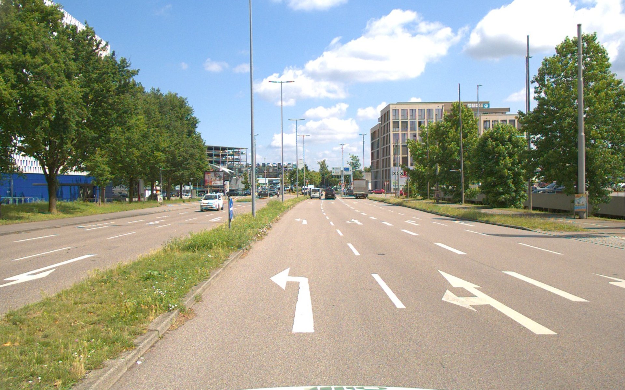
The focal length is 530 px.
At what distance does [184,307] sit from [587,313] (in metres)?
5.33

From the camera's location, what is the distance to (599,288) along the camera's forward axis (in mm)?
8992

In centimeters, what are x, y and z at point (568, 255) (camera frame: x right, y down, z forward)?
(672, 163, 1406)

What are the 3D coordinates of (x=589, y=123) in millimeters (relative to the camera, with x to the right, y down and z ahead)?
(14910, -3583, 28862)

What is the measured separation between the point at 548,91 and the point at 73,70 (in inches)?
1186

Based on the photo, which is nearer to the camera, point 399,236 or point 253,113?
point 399,236

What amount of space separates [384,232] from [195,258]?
1126 centimetres

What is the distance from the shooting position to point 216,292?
8.09 metres

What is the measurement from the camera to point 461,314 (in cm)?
691

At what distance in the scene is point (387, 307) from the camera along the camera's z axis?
7.19 metres

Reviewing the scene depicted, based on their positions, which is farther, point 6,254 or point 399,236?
point 399,236

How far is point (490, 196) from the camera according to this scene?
1703 inches

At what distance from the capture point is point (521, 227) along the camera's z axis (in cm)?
2457

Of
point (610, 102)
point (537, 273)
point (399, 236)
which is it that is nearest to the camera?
point (537, 273)

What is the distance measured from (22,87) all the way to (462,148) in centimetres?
3798

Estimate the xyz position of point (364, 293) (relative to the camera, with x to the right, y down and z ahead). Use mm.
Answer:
(724, 1508, 8182)

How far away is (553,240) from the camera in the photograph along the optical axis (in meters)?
18.5

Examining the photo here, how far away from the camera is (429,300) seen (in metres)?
7.77

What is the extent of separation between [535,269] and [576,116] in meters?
20.9

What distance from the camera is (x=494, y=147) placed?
43006mm

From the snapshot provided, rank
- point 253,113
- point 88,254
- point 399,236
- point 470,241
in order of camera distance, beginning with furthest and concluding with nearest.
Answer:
point 253,113, point 399,236, point 470,241, point 88,254

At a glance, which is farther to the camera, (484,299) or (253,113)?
(253,113)

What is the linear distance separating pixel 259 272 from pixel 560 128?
82.6 feet
